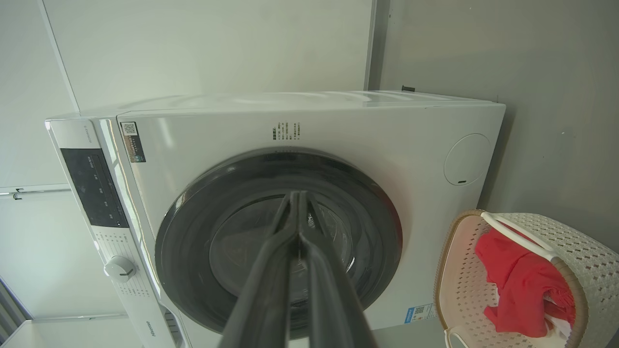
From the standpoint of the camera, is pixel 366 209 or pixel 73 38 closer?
pixel 366 209

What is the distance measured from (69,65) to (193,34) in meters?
0.502

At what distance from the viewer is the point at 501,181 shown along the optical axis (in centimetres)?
50.2

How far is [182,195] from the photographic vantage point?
42.1cm

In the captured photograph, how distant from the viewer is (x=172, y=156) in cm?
43.1

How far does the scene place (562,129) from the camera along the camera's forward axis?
37.3 centimetres

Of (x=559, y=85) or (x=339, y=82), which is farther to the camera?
(x=339, y=82)

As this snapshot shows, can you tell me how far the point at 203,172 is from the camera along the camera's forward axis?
1.463ft

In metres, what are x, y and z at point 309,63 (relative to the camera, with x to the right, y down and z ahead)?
(-0.008, -0.539, 0.991)

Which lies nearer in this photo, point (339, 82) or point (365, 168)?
point (365, 168)

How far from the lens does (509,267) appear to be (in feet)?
1.282

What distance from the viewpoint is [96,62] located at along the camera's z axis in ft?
2.925

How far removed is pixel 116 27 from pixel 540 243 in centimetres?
135.5

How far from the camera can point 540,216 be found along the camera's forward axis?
350mm

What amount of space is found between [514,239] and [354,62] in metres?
0.916

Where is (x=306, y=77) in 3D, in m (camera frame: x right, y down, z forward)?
(-0.018, -0.490, 1.016)

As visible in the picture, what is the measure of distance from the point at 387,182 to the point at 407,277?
0.262m

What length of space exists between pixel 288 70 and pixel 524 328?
3.480 feet

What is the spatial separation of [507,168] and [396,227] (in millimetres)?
258

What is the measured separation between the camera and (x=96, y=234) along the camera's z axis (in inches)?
19.57

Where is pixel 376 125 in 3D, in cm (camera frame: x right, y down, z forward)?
(12.1, -12.4, 44.4)
